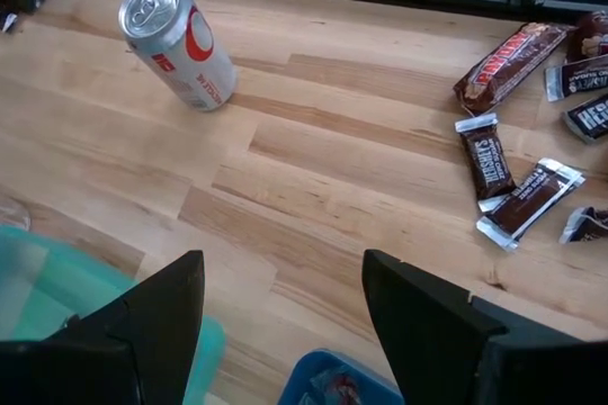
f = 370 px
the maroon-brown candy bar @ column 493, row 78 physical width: 3.2 cm
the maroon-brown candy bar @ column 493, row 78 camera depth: 29.3 cm
